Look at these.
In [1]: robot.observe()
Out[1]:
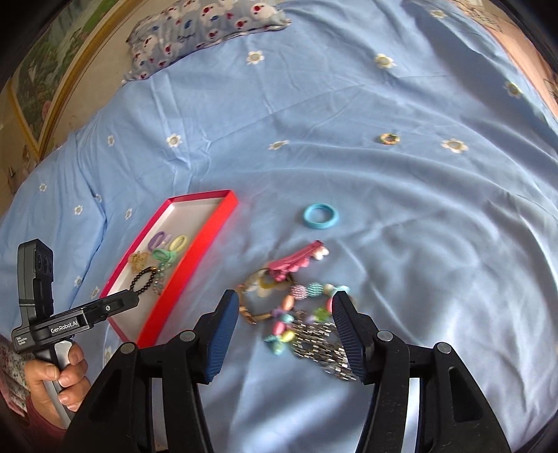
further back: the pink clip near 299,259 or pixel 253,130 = pixel 253,130
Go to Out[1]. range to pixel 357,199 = 23.3 cm
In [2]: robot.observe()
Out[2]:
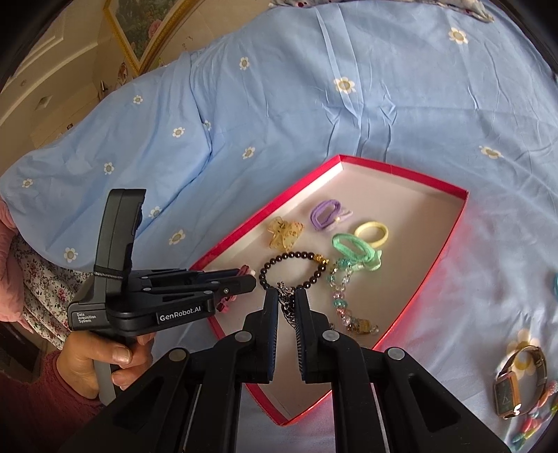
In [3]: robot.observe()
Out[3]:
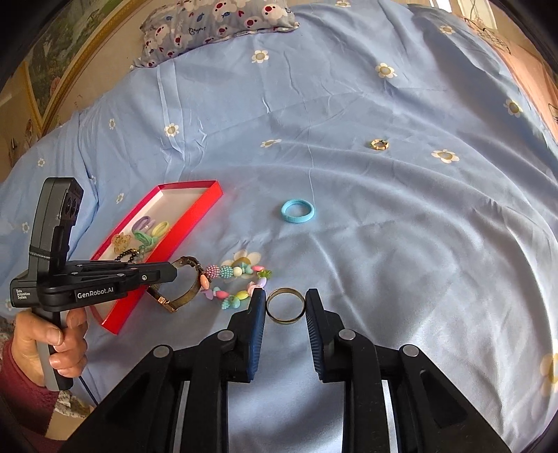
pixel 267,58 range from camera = 41.8 cm
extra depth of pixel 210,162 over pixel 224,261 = 22.7 cm
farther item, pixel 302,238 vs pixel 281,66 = pixel 281,66
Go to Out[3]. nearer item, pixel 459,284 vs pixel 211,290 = pixel 459,284
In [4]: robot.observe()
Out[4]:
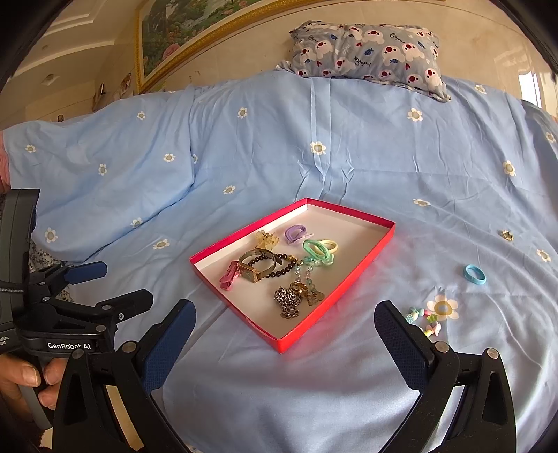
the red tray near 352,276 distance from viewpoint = 25.2 cm
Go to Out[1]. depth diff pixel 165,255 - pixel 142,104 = -16.3 cm
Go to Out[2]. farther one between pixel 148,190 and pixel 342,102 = pixel 148,190
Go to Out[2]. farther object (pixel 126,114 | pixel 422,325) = pixel 126,114
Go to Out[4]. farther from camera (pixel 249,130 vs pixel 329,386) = pixel 249,130
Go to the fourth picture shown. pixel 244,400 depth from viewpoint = 14.6 cm
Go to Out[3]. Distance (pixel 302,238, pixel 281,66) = 48.6 cm
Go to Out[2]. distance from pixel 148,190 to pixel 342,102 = 62.5 cm
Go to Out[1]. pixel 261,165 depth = 38.7 cm
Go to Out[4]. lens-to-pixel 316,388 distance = 15.1 cm
